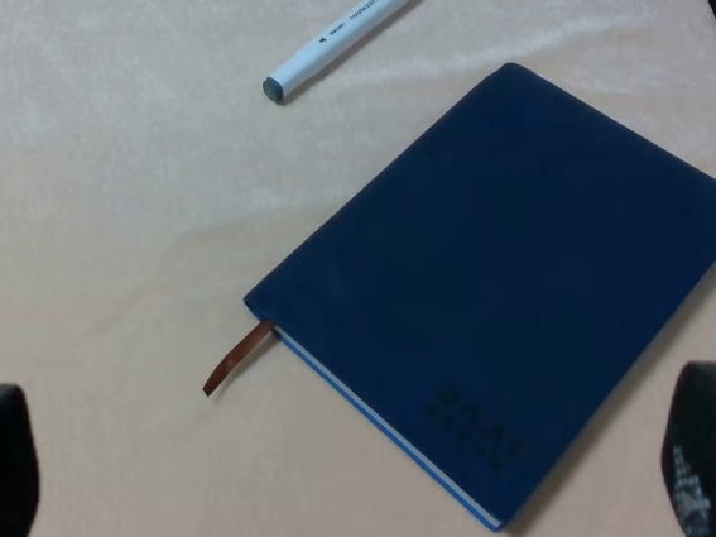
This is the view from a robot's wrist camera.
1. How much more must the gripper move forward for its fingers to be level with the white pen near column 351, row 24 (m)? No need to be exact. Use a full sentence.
Looking down the gripper's axis, the fingertips are behind the white pen near column 351, row 24 by 0.36 m.
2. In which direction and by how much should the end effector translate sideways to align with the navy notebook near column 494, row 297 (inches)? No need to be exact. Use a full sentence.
The lateral offset of the navy notebook near column 494, row 297 from the gripper fingertips is 3 in to the right.
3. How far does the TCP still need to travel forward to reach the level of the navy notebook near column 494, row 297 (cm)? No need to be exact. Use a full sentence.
The along-axis distance from the fingertips to the navy notebook near column 494, row 297 works out to 22 cm.
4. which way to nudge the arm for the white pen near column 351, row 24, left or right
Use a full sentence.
To reach the white pen near column 351, row 24, the hand has to go right.
